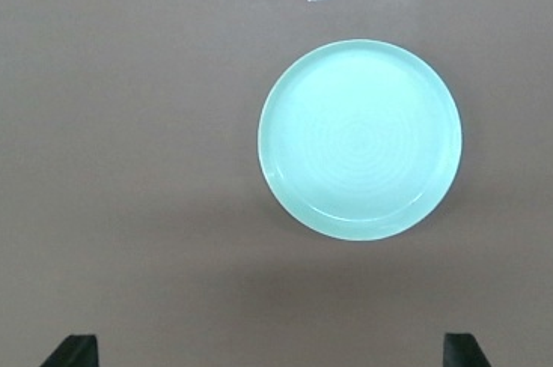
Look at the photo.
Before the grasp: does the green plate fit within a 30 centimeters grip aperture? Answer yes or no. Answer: yes
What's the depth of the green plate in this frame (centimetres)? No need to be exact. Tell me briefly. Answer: About 54 centimeters.
